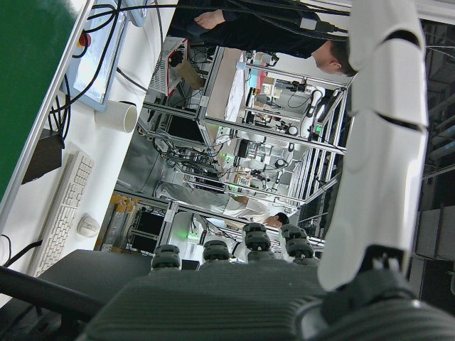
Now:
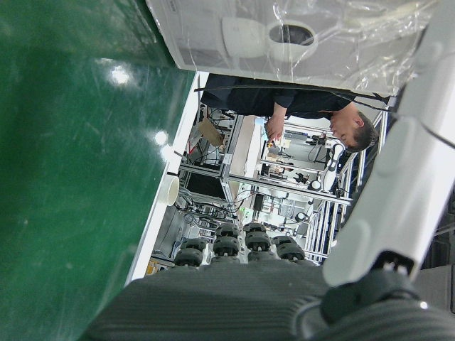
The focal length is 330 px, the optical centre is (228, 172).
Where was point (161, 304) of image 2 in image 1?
on the gripper
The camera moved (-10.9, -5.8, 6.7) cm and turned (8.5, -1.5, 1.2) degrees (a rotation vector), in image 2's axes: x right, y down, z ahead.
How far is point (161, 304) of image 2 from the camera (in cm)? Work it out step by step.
Same point in image 1: it moves with the camera, so can't triangulate
Depth by eye ≈ 9.7 cm
